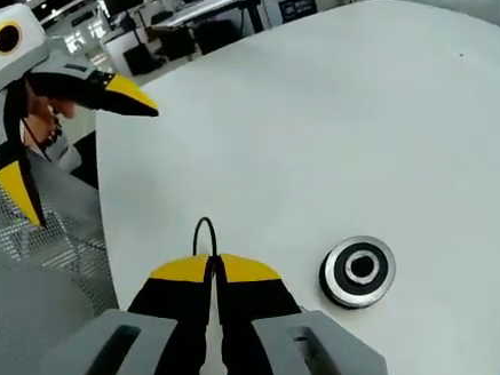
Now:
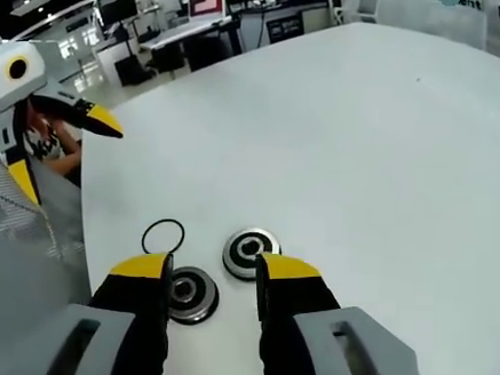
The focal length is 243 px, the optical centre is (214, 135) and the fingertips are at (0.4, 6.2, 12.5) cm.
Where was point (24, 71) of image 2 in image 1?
[16, 41]
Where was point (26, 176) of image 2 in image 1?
[20, 183]
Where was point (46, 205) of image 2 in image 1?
[51, 214]
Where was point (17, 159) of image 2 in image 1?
[8, 162]
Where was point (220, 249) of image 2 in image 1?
[316, 267]
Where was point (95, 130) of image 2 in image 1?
[118, 110]
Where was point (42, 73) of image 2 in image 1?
[42, 43]
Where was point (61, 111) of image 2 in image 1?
[69, 89]
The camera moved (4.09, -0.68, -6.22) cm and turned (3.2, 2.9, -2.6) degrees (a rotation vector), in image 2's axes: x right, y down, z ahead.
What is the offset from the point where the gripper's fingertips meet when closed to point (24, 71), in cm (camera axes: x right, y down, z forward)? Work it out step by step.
In image 1: (16, 41)
Lens distortion: too large to triangulate
Depth by eye ≈ 20.1 cm
Right of the camera ≈ -21.1 cm
Down from the camera ≈ -7.1 cm
From the fingertips = (right, down, depth) - fingertips = (-21.1, -7.1, 20.1) - (0.4, 6.2, 12.5) = (-21.5, -13.3, 7.6) cm
Between the fingers? no
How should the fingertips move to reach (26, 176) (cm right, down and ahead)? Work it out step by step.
In image 1: (20, 183)
Lens distortion: too large to triangulate
Depth by eye ≈ 16.7 cm
Right of the camera ≈ -16.8 cm
Down from the camera ≈ 3.7 cm
From the fingertips = (right, down, depth) - fingertips = (-16.8, 3.7, 16.7) - (0.4, 6.2, 12.5) = (-17.2, -2.5, 4.2) cm
Between the fingers? no
